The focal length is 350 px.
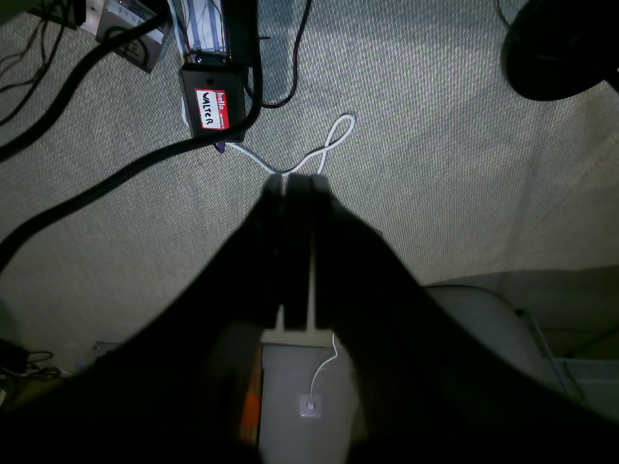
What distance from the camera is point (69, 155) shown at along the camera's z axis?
1.767 feet

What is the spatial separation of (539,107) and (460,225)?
0.814 feet

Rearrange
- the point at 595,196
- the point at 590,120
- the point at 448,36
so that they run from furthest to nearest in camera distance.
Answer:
1. the point at 595,196
2. the point at 590,120
3. the point at 448,36

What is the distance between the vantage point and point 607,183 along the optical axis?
605mm

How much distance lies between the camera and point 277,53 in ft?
1.439

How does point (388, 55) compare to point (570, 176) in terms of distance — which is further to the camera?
point (570, 176)

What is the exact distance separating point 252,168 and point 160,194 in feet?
0.567

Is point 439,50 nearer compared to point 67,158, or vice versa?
point 439,50

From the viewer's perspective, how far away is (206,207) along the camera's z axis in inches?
24.80

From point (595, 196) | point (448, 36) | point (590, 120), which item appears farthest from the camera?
point (595, 196)

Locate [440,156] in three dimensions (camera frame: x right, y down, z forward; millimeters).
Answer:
(206, -120, 562)

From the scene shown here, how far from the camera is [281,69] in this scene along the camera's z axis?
0.454m

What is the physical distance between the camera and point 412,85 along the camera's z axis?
47.1cm

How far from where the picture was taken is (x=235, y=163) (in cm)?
56.0

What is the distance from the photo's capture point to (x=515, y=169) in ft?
1.911

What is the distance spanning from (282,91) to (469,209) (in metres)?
0.400

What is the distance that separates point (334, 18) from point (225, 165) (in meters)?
0.265

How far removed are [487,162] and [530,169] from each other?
0.079 metres

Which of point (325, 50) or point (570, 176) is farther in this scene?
point (570, 176)

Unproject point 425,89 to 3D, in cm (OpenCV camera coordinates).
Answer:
(15.5, -19.1, 47.7)

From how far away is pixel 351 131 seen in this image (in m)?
0.524

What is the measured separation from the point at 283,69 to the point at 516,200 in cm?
46.7

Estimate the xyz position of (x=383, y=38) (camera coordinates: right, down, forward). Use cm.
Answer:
(8.9, -23.1, 42.4)
